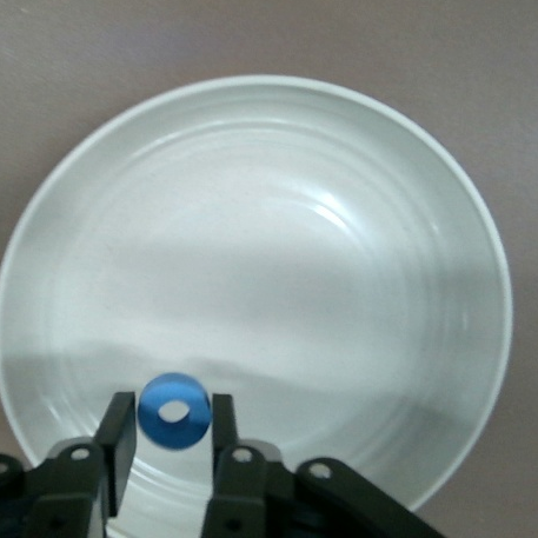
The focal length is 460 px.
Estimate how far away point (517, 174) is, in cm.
19.1
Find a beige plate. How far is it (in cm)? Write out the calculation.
Location: (298, 210)
Edges: (6, 251), (512, 312)
Size in pixels = sqrt((512 - 6)^2 + (312 - 251)^2) = 510 px
True size ≈ 19.2 cm
Distance from the camera = focal length * true size / size in pixels = 460 * 19.2 / 510 = 17.3 cm
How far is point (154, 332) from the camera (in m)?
0.190
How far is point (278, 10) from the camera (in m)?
0.175
